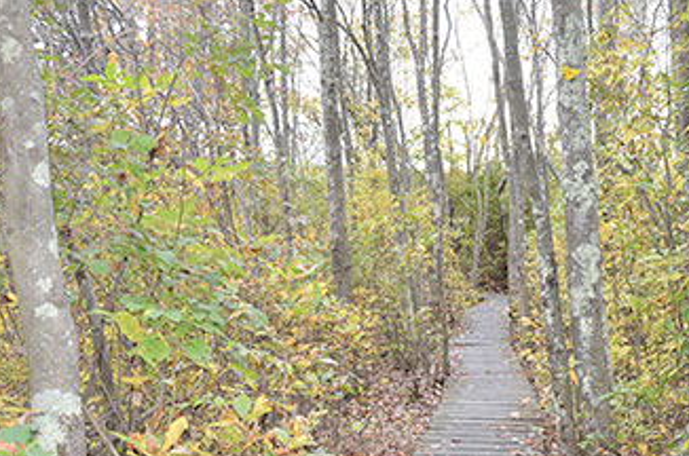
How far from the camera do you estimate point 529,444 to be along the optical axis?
765cm

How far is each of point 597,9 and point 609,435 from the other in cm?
1377

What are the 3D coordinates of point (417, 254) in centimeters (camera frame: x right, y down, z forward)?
(124, 45, 1155)

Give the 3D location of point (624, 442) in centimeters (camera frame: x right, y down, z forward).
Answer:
(221, 169, 510)

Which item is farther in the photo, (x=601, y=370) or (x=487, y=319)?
(x=487, y=319)

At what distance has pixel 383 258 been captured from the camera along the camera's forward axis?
13.2 meters

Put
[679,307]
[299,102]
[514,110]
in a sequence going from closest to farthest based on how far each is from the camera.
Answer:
1. [679,307]
2. [514,110]
3. [299,102]

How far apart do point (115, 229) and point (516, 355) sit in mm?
12101

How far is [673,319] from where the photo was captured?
533 centimetres

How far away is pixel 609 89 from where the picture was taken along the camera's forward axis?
712cm

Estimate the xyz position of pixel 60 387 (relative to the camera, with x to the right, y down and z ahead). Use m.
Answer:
(-0.87, 0.50, 2.28)

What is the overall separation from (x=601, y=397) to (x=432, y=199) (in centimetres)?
967

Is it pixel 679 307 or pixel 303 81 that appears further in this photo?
pixel 303 81

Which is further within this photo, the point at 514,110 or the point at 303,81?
the point at 303,81

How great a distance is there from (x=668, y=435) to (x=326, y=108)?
17.8ft

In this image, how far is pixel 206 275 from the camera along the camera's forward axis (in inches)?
115

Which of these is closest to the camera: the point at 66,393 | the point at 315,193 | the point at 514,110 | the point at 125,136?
the point at 66,393

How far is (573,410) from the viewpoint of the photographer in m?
5.45

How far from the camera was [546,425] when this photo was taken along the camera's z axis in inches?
298

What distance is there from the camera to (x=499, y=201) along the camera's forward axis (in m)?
27.7

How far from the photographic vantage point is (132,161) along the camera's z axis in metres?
2.96

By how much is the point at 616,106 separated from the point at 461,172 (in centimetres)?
2446

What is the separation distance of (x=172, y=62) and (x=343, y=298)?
3.18 metres
